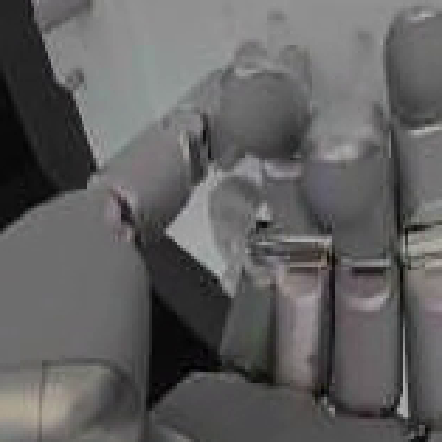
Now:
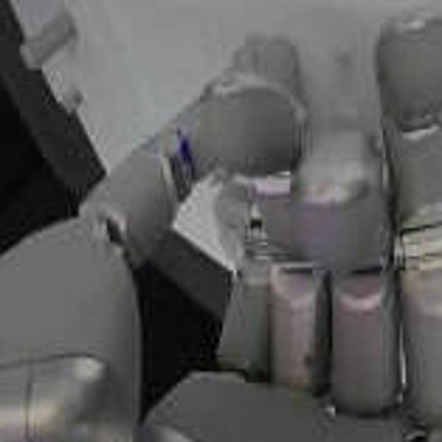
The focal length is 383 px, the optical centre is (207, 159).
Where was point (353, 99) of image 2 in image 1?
[368, 77]
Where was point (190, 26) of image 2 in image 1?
[210, 2]
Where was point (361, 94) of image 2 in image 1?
[377, 71]
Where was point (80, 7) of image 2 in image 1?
out of view
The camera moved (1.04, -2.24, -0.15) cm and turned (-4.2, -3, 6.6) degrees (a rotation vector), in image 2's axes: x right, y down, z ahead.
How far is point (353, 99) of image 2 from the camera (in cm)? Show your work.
Match in image 1: (368, 77)
Lens distortion: too large to triangulate
Depth: about 12.1 cm
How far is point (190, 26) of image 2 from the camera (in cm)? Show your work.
Match in image 1: (210, 2)
Lens distortion: too large to triangulate
Depth: about 16.6 cm
